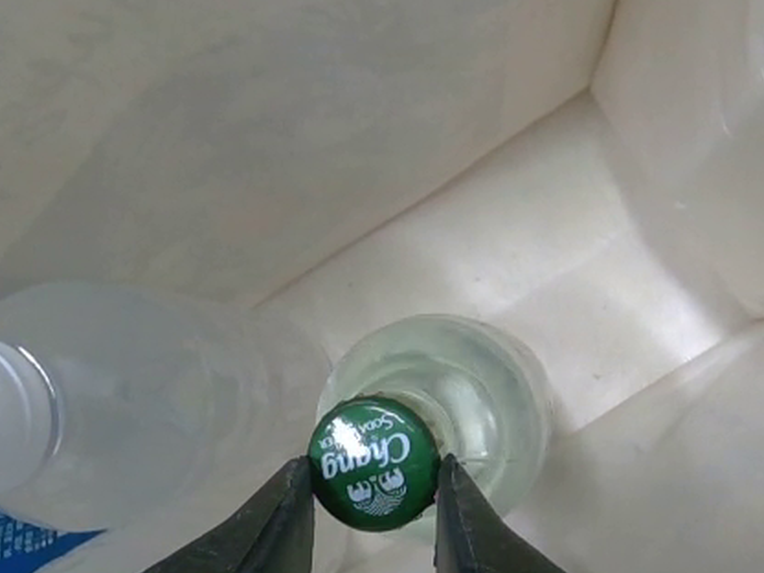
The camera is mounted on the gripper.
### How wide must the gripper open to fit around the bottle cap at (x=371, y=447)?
Roughly 2.5 centimeters.

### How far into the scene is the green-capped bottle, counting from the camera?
Roughly 19.8 centimeters.

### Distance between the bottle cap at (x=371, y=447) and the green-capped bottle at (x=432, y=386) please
Roughly 6.0 centimeters.

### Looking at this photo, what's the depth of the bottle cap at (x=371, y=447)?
Roughly 14.1 centimeters.

